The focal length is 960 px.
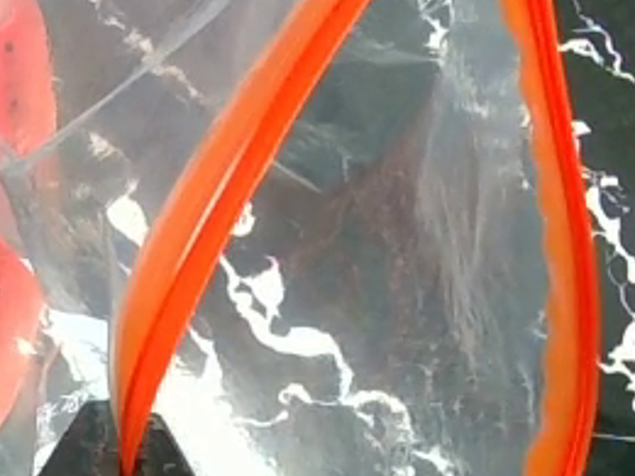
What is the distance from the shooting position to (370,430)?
1.317ft

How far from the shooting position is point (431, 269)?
408 mm

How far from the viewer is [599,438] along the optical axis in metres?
0.431

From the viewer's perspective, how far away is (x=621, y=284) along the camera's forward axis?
0.430 metres

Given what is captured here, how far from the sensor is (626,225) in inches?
16.94

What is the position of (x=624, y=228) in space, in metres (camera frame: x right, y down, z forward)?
(0.126, -0.003, 0.430)

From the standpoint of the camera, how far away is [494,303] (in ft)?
1.352

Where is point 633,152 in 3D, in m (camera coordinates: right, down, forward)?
(0.129, -0.035, 0.431)

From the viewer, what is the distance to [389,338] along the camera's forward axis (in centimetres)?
40.4

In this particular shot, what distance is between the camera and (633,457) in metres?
0.435

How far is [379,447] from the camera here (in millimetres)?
403
